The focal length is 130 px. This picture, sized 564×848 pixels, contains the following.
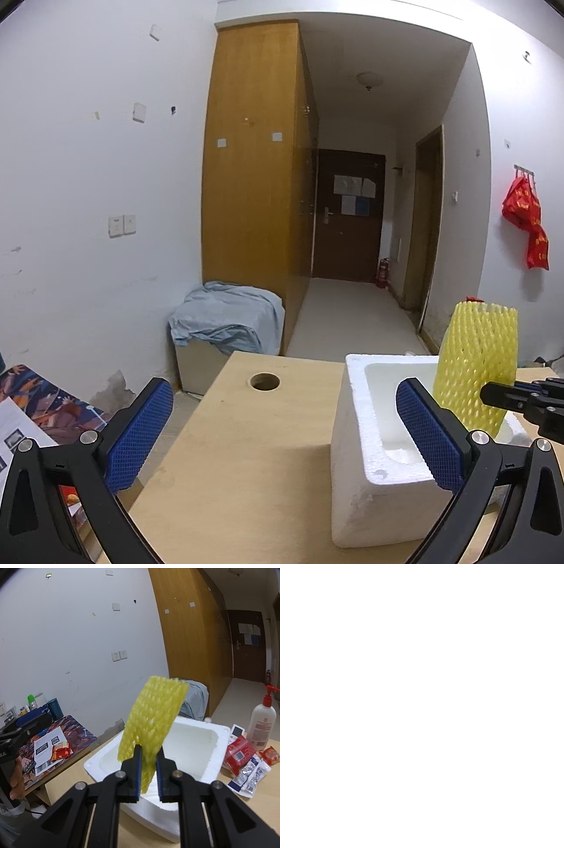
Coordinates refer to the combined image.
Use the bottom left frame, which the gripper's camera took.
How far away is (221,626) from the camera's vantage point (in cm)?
174.9

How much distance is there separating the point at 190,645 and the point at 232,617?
8.874 ft

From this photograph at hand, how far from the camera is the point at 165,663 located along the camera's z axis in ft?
5.566

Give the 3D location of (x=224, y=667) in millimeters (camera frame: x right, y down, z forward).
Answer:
(1620, -820, 2081)

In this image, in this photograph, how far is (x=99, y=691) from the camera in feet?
3.701

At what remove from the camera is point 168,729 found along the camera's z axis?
0.096 m

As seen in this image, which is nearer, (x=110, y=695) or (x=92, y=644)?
(x=92, y=644)

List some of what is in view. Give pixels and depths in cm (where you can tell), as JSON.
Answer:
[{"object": "yellow foam net sleeve", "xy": [153, 716]}, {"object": "snack packets", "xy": [245, 761], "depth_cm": 22.4}, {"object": "open white foam box", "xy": [190, 740], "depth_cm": 22.6}, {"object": "pump bottle", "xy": [260, 725], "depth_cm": 23.6}]

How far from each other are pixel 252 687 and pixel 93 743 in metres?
3.479

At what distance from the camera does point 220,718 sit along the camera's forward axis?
1.651 meters

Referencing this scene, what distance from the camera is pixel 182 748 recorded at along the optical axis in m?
0.247

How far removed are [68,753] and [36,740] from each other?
38.5 cm

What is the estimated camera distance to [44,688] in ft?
2.562

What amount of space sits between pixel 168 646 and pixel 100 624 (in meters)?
0.956

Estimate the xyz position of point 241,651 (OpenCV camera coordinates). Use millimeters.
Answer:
(2744, -1596, 2581)

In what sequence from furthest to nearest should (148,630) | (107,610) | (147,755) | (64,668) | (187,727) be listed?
(148,630), (107,610), (64,668), (187,727), (147,755)

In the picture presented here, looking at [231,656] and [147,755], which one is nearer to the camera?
[147,755]

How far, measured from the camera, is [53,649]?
2.515ft
